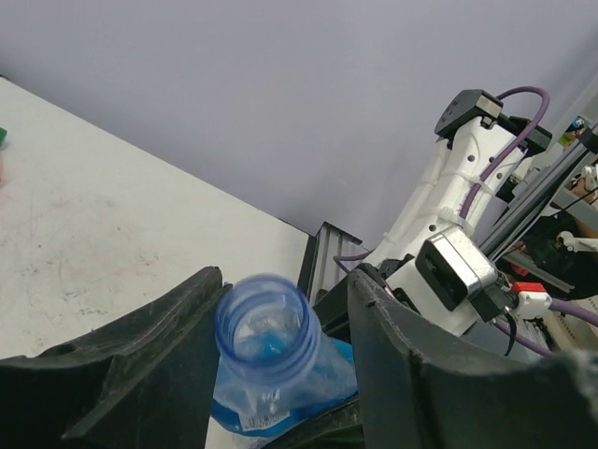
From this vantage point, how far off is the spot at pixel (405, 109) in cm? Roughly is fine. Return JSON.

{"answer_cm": 72}

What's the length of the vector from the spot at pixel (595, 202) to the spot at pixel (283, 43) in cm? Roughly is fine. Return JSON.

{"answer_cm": 61}

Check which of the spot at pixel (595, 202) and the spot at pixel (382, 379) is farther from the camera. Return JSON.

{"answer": "spot at pixel (595, 202)"}

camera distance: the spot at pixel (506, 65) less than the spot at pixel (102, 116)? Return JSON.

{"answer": true}

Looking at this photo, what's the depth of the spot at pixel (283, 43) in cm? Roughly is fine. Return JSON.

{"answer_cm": 69}

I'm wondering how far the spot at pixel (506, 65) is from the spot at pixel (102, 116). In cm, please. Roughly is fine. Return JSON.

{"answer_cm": 75}

